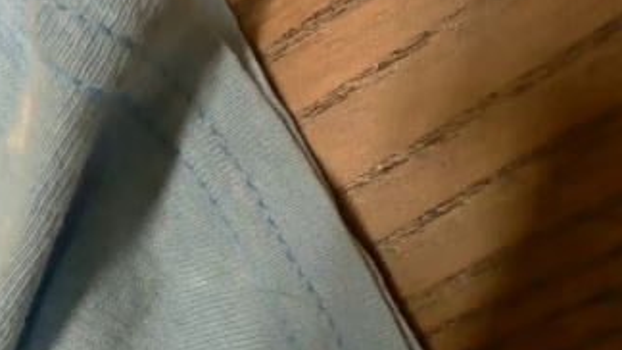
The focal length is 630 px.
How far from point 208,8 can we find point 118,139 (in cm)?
2.4

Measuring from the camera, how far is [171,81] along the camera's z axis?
0.093 m

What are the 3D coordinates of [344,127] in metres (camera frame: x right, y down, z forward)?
(0.005, -0.007, 0.091)

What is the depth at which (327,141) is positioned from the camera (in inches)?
3.62

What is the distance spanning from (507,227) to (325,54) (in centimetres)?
3.5

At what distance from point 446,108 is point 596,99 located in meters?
0.019

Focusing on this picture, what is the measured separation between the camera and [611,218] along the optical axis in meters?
0.083

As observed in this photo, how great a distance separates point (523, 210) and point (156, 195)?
53 millimetres

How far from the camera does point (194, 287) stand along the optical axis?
95mm

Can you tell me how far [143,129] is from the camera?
0.094 m

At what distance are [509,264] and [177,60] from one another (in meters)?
0.056

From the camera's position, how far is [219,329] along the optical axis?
0.312 feet

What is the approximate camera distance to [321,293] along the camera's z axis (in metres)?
0.091

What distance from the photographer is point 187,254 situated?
9.5 centimetres

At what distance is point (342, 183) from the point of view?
0.092 metres

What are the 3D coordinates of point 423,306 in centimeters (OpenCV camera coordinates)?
(1.6, 1.9, 9.0)

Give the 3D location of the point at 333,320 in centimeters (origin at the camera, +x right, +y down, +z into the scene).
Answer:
(0.3, 2.1, 9.1)

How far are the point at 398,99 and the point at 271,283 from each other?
0.106 ft
